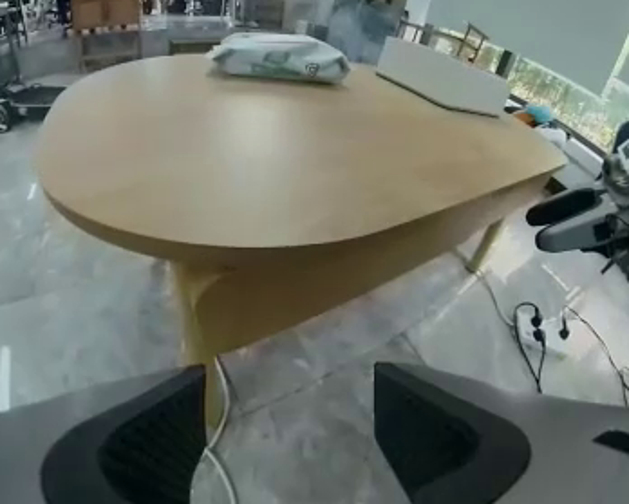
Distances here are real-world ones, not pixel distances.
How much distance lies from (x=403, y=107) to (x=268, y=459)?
0.612 meters

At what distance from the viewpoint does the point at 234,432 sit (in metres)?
0.425

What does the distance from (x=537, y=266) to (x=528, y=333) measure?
17.22 inches

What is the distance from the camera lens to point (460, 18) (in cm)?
183.9

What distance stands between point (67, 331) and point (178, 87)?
556mm

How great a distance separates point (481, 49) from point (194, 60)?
269.8 cm

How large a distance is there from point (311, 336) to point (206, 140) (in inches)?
19.41

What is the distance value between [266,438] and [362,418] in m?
0.186

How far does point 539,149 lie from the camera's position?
1.434 ft

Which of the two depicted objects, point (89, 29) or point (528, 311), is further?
point (89, 29)

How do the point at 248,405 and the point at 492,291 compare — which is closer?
the point at 248,405

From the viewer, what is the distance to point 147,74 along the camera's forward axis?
0.287m

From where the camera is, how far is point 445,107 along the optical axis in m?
0.434

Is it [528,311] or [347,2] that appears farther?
[347,2]

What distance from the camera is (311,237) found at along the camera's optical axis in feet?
0.444

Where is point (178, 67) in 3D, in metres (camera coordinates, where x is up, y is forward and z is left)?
(0.277, 0.327, 0.202)

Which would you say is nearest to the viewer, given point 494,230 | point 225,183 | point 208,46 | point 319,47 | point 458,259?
point 225,183

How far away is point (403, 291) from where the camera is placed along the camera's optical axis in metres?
0.733

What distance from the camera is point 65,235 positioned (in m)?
0.597

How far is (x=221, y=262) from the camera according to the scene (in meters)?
0.125

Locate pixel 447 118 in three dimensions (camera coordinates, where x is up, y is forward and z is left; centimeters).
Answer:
(20.7, 38.2, -21.3)

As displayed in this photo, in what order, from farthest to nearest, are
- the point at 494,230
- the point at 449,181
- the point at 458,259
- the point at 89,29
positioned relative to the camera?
the point at 89,29 > the point at 458,259 > the point at 494,230 > the point at 449,181

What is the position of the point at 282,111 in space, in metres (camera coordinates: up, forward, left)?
(0.142, 0.252, 0.030)
